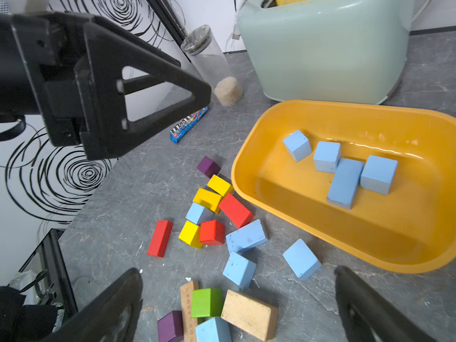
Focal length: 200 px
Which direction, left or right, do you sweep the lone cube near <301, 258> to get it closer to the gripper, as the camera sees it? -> Left
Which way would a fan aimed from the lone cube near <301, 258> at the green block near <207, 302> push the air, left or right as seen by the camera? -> Left
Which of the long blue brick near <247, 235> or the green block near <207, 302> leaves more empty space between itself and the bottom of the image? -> The long blue brick
